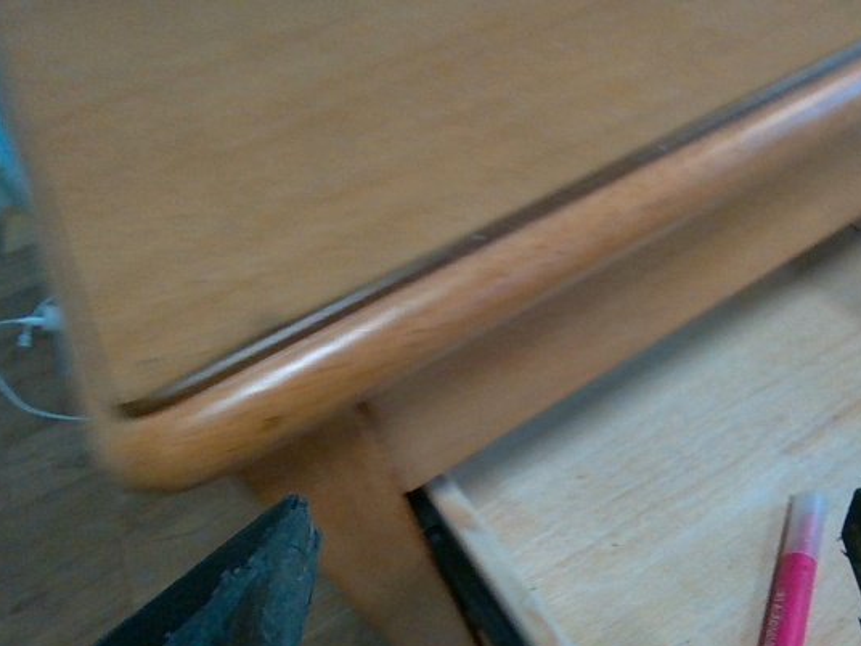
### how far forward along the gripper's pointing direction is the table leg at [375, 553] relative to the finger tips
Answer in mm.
93 millimetres.

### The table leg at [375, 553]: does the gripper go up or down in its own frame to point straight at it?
Down.

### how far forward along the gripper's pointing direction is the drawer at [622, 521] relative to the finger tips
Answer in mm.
175 millimetres.

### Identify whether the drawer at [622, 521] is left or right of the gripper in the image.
Right.

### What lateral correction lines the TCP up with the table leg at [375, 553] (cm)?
5.7 centimetres left.

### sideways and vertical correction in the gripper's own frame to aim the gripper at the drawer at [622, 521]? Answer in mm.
50 millimetres right, 151 millimetres down.

